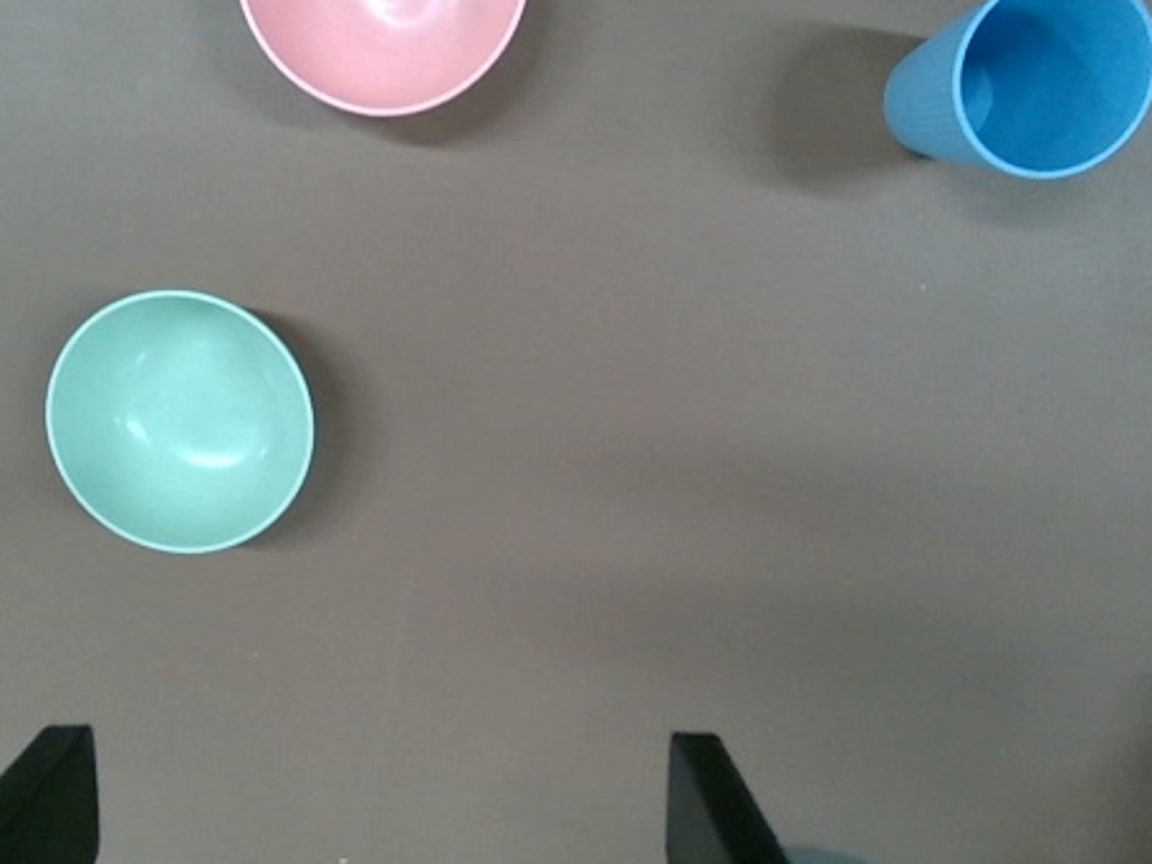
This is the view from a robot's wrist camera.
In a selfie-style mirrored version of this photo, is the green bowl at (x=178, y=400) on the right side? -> yes
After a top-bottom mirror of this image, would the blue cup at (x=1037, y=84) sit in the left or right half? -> right
